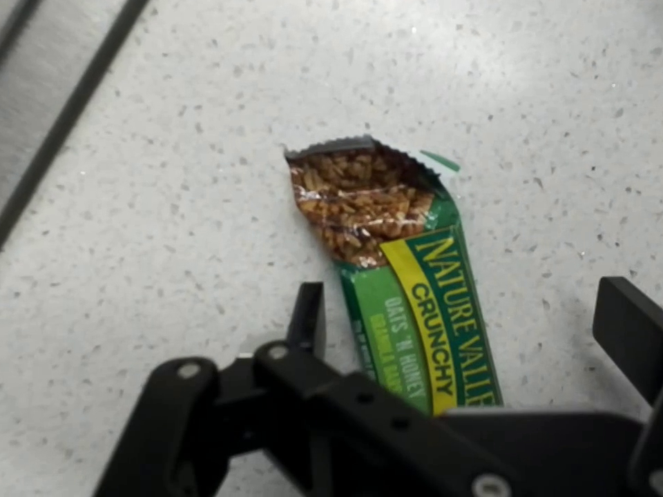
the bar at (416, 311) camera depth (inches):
6.0
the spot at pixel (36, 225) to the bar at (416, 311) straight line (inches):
5.2
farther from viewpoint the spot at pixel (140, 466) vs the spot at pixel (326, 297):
spot at pixel (326, 297)
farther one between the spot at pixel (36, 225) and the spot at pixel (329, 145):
spot at pixel (36, 225)
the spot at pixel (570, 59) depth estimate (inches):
6.7
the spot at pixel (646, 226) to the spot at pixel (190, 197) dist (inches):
6.3
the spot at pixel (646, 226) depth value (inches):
6.7
